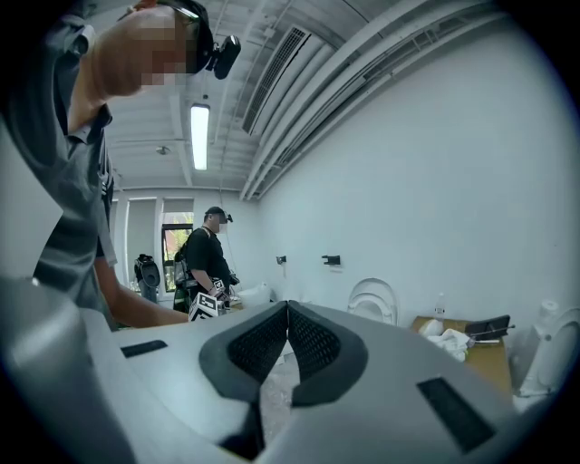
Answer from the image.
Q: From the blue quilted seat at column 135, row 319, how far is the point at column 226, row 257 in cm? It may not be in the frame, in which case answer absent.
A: absent
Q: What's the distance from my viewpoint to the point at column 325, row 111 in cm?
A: 116 cm
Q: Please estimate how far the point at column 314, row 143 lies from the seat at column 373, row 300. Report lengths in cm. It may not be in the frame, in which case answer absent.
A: 177 cm
